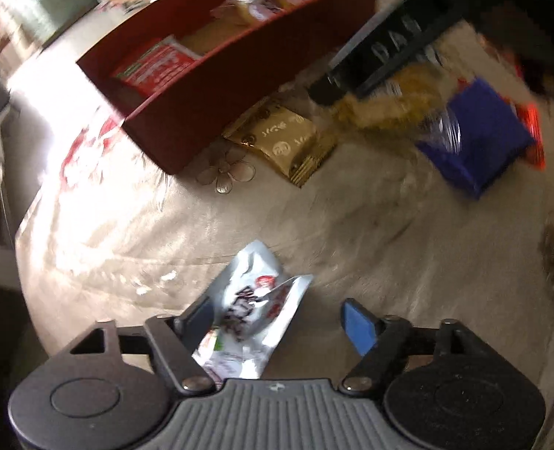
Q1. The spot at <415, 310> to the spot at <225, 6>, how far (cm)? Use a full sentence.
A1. The actual distance between the spot at <415, 310> and the spot at <225, 6> is close to 33.2 cm.

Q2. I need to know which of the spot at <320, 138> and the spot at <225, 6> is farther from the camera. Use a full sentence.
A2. Depth comparison of the spot at <320, 138> and the spot at <225, 6>: the farther is the spot at <225, 6>.

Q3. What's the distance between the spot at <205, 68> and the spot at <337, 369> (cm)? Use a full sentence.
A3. The vector from the spot at <205, 68> to the spot at <337, 369> has a length of 20.2 cm.

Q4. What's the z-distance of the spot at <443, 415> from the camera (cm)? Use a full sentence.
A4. The picture puts the spot at <443, 415> at a depth of 4.0 cm.

